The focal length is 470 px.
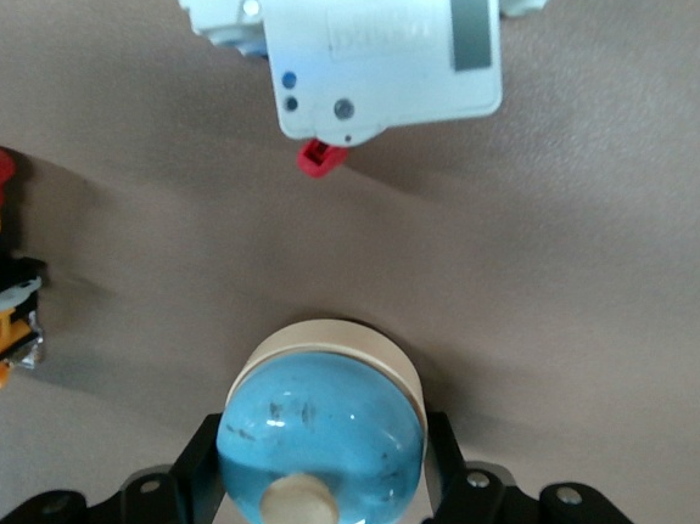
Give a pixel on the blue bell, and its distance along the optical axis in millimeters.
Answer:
[318,448], 119 millimeters

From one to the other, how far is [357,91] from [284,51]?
16mm

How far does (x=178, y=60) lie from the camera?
0.128m

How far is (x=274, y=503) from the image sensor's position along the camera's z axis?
0.385 ft

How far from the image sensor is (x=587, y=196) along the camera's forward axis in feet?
0.411

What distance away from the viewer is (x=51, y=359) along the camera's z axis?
0.542 feet

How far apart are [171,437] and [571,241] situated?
0.487 feet

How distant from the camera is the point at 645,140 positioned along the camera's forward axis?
4.69 inches

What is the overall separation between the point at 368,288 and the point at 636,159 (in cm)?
8.0

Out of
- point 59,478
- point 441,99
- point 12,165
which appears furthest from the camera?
point 59,478

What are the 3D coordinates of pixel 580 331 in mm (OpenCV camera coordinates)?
(68, 20, 137)

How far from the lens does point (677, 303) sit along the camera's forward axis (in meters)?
0.130

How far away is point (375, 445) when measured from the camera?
122 millimetres

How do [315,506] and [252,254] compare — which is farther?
[252,254]

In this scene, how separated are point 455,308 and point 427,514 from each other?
0.081 meters

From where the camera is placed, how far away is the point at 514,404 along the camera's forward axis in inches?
5.78

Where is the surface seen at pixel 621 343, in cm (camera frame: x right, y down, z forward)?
(8.0, 2.4, 13.6)

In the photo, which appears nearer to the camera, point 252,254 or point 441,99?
point 441,99
